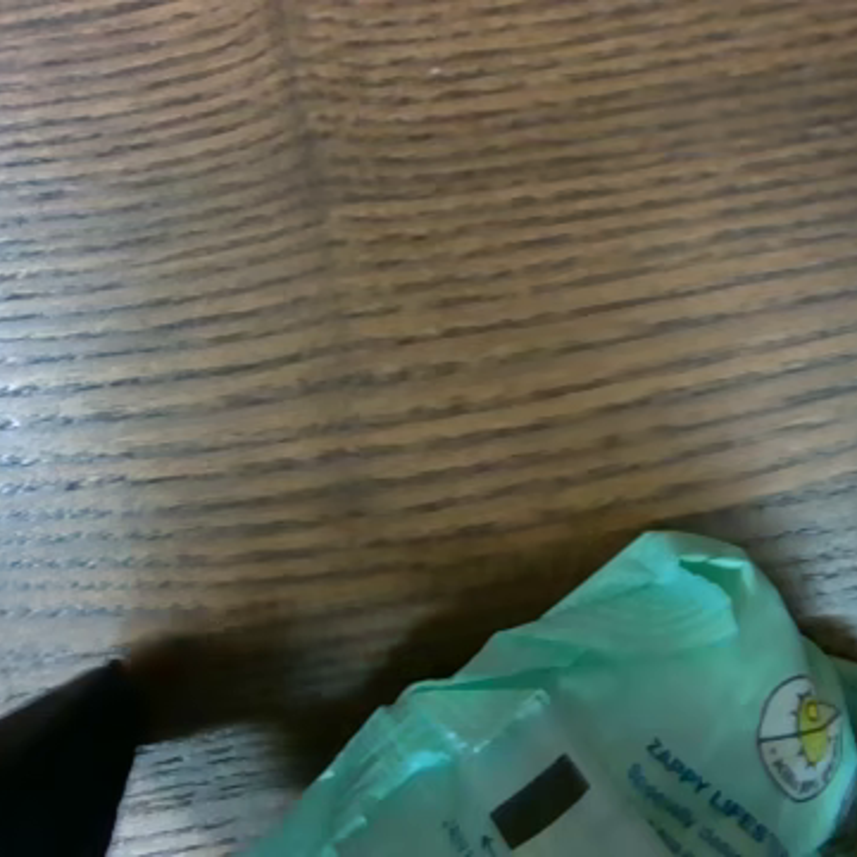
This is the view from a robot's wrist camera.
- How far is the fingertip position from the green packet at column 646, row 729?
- approximately 18 millimeters
